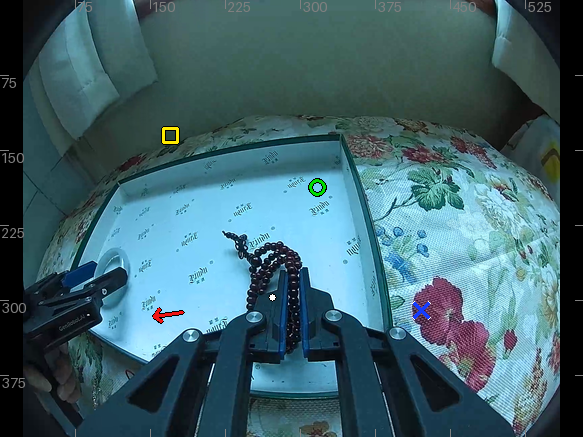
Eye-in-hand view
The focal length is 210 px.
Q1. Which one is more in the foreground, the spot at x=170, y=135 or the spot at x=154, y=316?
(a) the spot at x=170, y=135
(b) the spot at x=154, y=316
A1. (b)

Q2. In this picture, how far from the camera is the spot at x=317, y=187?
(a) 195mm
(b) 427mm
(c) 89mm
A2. (a)

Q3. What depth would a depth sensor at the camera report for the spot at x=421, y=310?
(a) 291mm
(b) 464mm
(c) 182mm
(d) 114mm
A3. (d)

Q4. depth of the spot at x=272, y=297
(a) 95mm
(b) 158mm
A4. (a)

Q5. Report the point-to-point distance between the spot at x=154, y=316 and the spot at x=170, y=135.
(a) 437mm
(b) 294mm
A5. (a)

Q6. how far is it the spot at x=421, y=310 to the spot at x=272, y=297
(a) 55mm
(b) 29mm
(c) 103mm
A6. (c)

